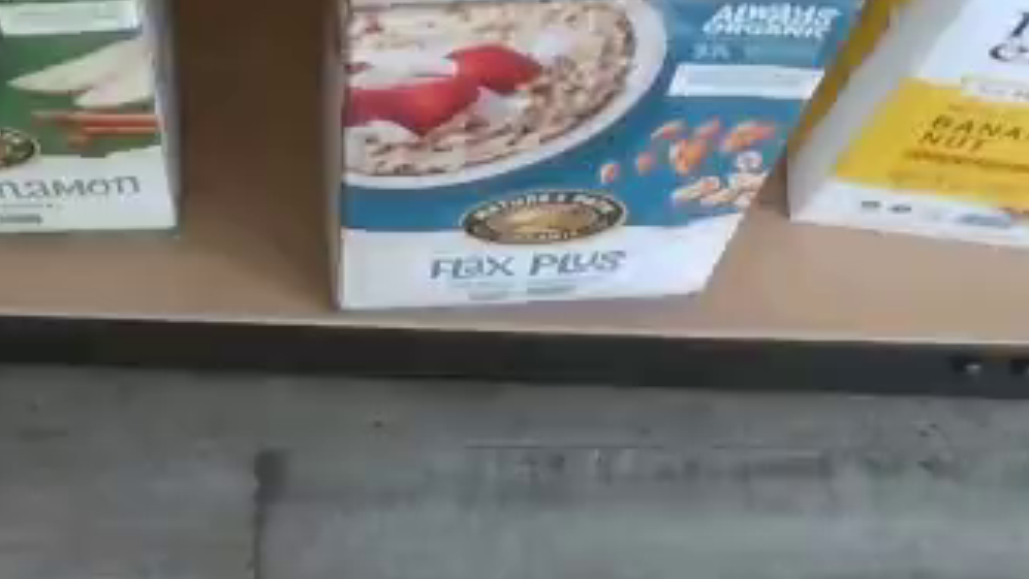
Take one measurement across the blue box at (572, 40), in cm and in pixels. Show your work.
True span ≈ 12.6 cm
Edges: (332, 50), (846, 29)
Span in pixels = √((846 - 332)² + (50 - 29)²) = 514 px
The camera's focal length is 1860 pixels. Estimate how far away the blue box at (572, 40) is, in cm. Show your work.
Distance = focal length × true span / span in pixels = 1860 × 12.6 / 514 = 45.6 cm
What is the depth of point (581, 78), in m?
0.490
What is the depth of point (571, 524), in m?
0.708
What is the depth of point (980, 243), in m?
0.642
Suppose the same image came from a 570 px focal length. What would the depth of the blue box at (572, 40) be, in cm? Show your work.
Distance = focal length × true span / span in pixels = 570 × 12.6 / 514 = 14.0 cm
